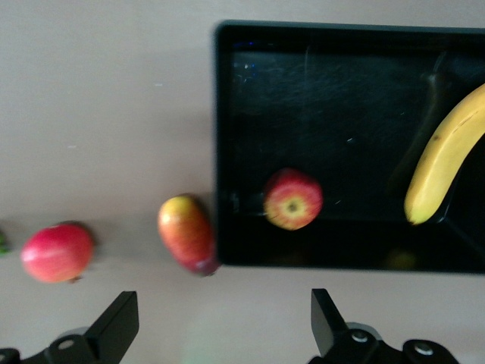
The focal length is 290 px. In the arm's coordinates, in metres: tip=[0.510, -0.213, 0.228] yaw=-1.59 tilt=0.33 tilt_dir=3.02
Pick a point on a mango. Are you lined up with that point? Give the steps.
Mango: at (186, 233)
Where the gripper would land: (242, 158)
Offset right in the picture: about -0.071 m
Offset up in the picture: about -0.084 m
Picture right, in the arm's axes = (cos(yaw), sin(yaw)) = (cos(-1.59), sin(-1.59)) = (-0.019, -1.000)
Picture up, in the arm's axes = (-sin(yaw), cos(yaw)) = (1.000, -0.019)
Move = offset right * picture right + offset up * picture up = -0.071 * (-0.019, -1.000) + (-0.084) * (1.000, -0.019) = (-0.083, 0.073) m
Target = tip + move = (0.510, -0.213) + (-0.083, 0.073) = (0.427, -0.140) m
Length of the move = sqrt((-0.083)^2 + 0.073^2) = 0.111 m
Lined up (within 0.02 m)? 0.111 >= 0.02, so no
